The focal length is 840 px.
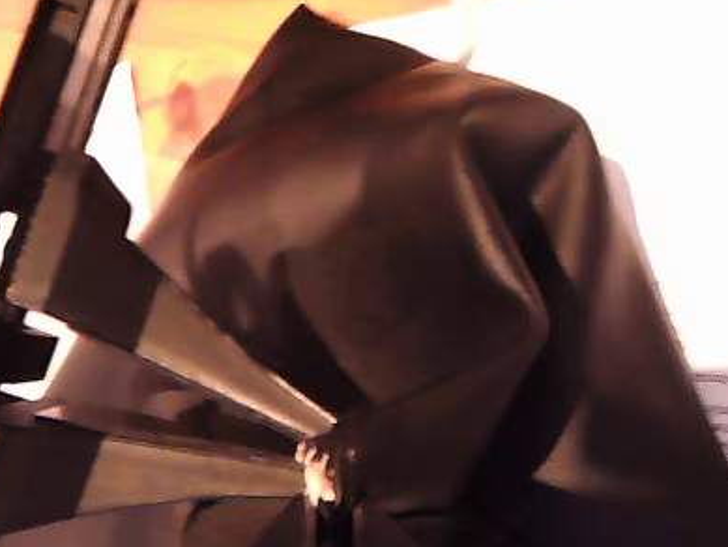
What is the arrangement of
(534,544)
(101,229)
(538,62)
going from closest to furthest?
(101,229) → (534,544) → (538,62)

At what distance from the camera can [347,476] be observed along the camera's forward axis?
5.06 inches

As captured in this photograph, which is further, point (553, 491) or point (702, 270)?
point (702, 270)

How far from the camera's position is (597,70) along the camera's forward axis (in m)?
0.276

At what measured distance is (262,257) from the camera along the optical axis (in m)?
0.179

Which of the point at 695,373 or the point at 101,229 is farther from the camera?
the point at 695,373

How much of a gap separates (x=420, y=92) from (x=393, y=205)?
31 millimetres

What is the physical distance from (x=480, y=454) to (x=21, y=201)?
97 mm

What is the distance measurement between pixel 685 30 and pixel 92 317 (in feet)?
0.661

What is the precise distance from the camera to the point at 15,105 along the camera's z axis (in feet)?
0.511

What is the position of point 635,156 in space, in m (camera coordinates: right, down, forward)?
(0.080, -0.034, 0.262)

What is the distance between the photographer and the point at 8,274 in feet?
0.461

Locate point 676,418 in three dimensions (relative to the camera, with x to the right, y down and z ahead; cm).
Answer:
(6.7, 3.1, 18.3)

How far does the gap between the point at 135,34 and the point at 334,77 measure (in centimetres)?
22.0

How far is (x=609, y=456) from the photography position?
176 millimetres

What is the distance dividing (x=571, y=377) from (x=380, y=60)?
0.093m

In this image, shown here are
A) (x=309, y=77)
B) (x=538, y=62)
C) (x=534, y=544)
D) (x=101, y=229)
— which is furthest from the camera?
(x=538, y=62)

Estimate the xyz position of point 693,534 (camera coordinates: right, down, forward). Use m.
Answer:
(0.069, 0.055, 0.177)

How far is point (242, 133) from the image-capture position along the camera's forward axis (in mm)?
205

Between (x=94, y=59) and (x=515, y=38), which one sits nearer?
(x=94, y=59)

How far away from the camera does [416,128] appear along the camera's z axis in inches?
6.99

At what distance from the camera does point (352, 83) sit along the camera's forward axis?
0.682 feet

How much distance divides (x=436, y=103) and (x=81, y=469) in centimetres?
10.2
